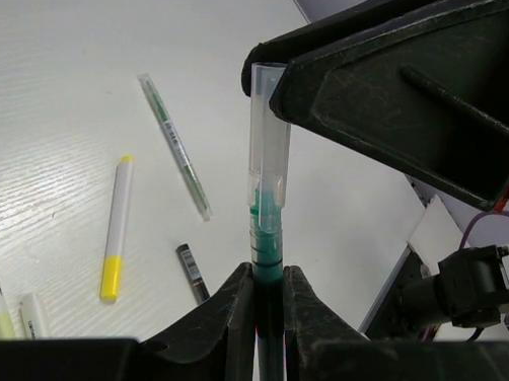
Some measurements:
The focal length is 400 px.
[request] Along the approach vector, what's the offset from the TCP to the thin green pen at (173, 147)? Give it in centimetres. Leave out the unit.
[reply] 21.5
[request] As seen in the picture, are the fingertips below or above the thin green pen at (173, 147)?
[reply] Below
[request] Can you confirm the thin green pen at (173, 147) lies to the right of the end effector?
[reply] No
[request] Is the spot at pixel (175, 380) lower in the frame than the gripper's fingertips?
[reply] Yes
